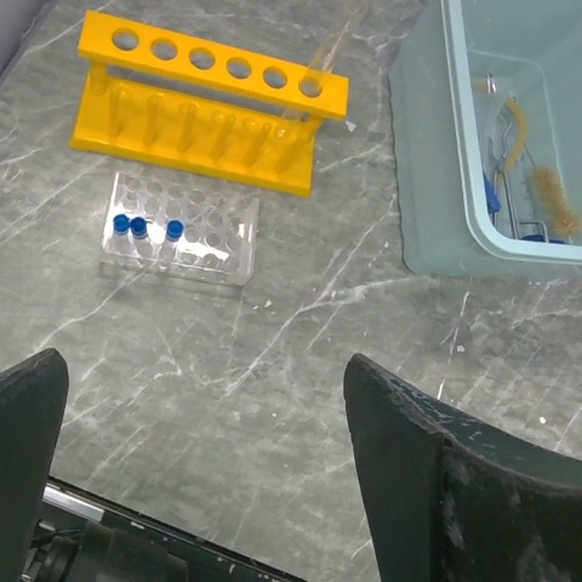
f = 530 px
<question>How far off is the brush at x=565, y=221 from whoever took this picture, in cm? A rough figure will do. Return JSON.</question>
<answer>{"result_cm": 52}</answer>
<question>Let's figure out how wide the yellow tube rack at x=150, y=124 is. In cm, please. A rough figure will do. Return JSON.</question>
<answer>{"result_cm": 11}</answer>
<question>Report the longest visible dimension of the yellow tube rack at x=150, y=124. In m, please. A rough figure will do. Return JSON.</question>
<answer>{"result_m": 0.22}</answer>
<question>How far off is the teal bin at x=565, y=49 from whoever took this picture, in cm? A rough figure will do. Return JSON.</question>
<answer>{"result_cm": 55}</answer>
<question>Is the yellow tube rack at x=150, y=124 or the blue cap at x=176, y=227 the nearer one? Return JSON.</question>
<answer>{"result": "blue cap"}</answer>
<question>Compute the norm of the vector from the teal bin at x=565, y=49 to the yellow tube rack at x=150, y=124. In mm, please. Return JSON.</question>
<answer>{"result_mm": 451}</answer>
